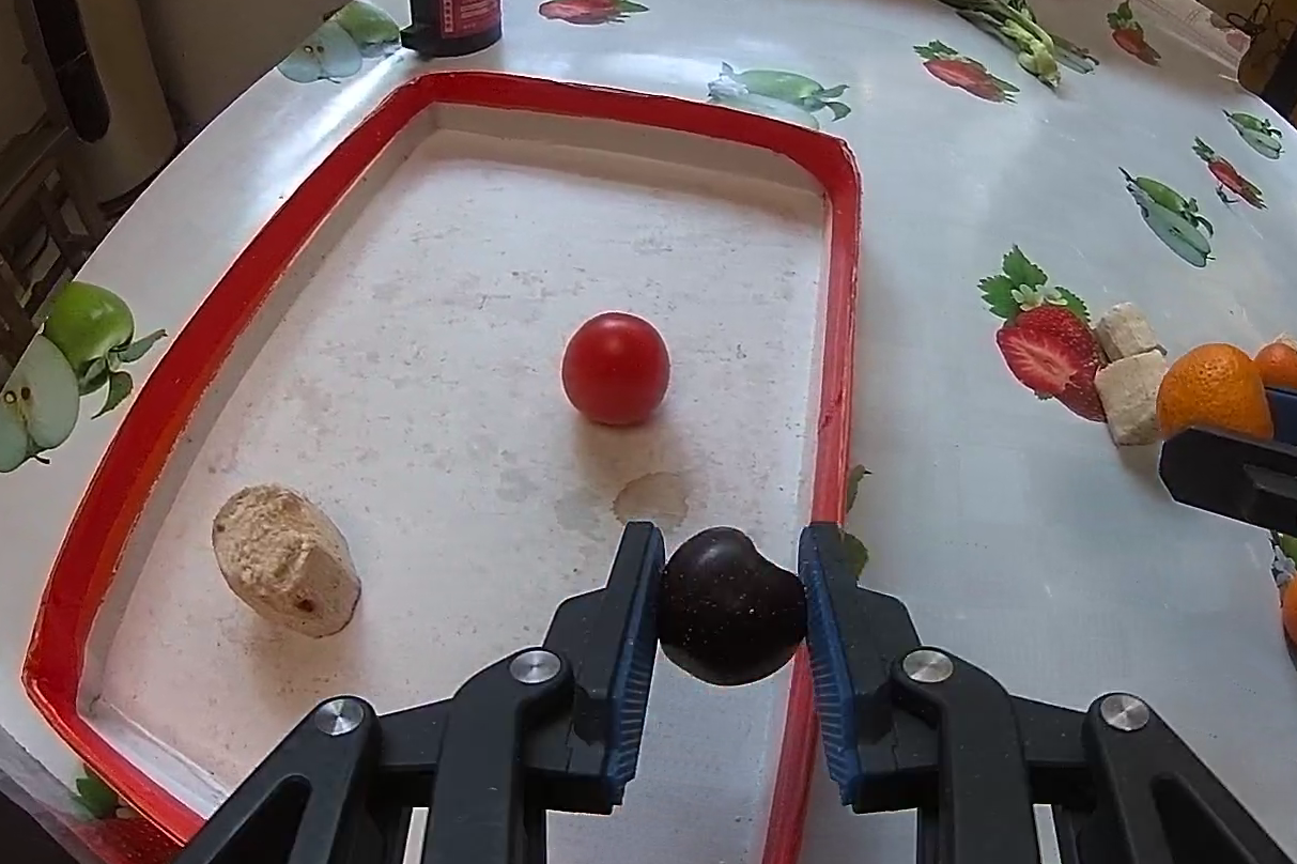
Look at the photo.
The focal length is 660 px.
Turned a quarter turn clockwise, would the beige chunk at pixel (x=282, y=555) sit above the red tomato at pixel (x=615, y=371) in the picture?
yes
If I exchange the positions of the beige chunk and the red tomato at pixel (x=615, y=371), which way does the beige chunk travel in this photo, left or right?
right
